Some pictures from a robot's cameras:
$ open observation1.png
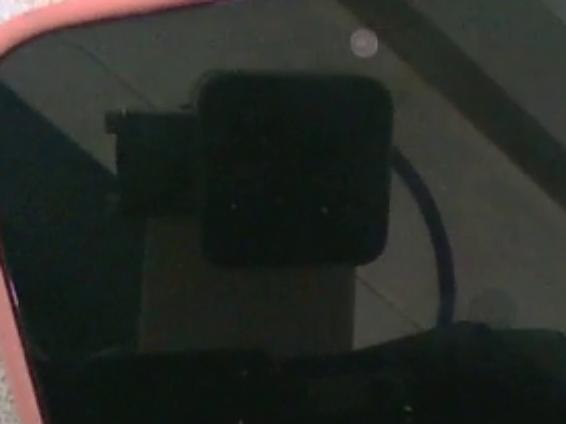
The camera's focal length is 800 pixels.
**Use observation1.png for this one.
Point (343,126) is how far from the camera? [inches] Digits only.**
3.7

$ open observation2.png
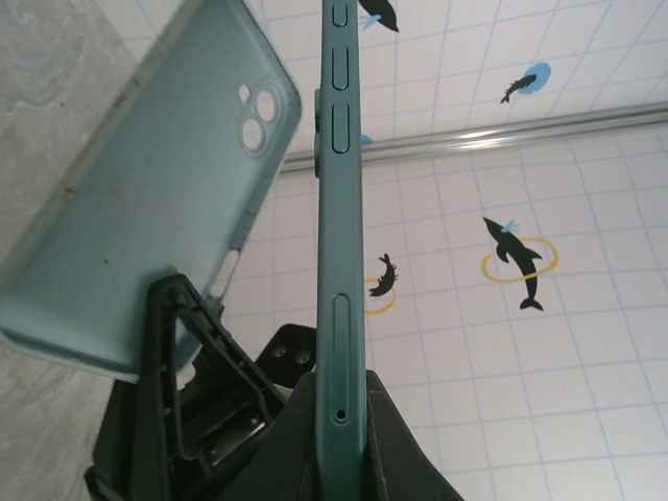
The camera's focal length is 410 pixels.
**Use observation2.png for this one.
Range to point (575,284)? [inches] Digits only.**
27.5

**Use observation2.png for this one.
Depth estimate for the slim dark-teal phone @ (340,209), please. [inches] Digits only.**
2.9

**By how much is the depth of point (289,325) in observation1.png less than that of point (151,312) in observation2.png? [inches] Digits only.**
2.1

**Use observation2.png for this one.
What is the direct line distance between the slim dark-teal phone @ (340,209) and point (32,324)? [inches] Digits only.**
3.9

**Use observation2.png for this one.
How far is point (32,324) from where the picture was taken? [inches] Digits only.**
4.5

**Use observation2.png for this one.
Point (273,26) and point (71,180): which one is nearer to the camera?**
point (71,180)

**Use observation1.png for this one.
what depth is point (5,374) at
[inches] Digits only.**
3.8

